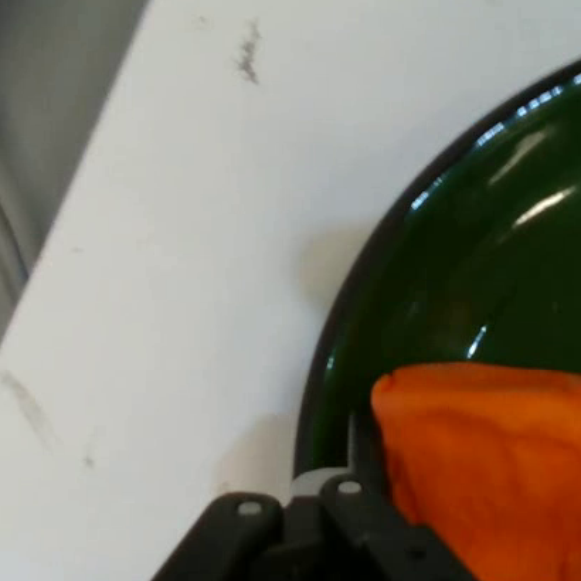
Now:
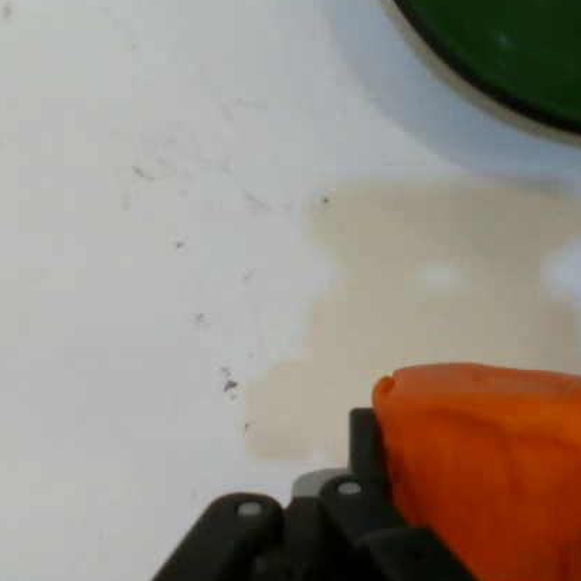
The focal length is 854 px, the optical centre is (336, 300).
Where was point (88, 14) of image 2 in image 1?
out of view
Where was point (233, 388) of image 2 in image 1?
out of view
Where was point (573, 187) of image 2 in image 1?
out of view
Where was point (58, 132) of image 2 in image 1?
out of view
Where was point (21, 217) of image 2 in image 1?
out of view
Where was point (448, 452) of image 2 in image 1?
moved
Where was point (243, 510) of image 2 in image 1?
on the gripper
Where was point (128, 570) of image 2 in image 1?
out of view
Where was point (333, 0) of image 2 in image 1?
out of view
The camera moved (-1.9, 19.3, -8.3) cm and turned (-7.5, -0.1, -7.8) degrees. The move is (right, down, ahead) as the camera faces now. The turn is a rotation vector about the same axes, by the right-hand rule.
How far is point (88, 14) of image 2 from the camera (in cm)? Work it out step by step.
Same point in image 1: out of view, so can't triangulate
Depth by eye ≈ 37.0 cm
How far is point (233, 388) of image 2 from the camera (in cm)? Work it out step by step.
Same point in image 1: out of view, so can't triangulate
Depth by eye ≈ 34.7 cm
